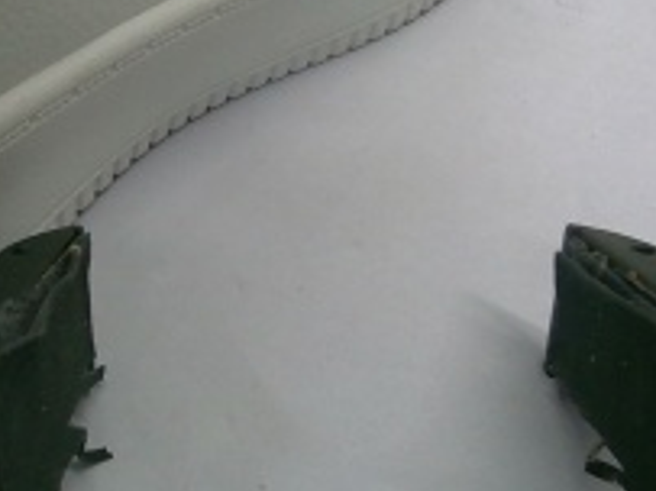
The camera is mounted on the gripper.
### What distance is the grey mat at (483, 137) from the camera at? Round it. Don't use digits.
fourteen centimetres

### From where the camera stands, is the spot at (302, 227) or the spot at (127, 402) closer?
the spot at (127, 402)

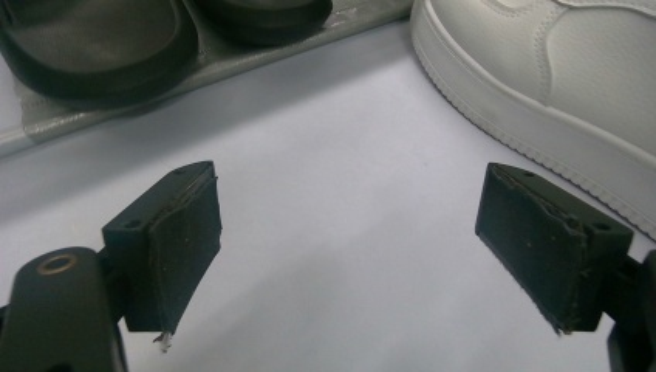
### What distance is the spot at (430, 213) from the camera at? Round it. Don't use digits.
seventeen centimetres

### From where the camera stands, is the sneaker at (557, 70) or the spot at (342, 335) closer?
the spot at (342, 335)

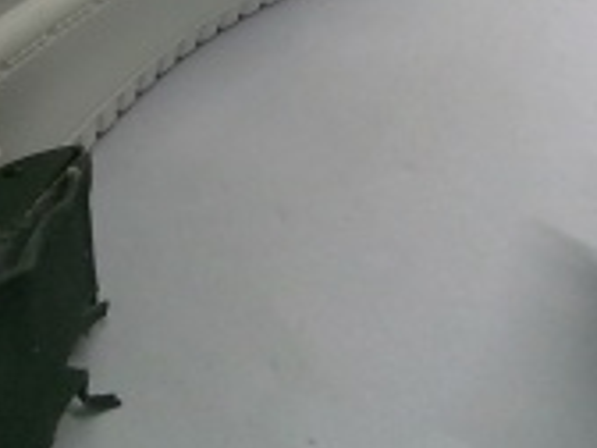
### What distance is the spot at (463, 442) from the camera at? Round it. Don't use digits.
ten centimetres

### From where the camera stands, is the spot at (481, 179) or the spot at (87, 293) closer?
the spot at (87, 293)

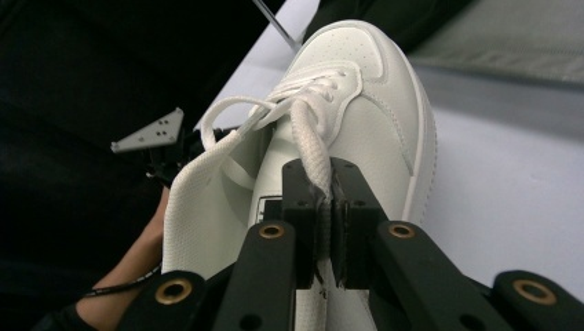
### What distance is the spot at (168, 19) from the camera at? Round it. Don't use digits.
one hundred fifteen centimetres

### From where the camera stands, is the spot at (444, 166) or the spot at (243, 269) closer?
the spot at (243, 269)

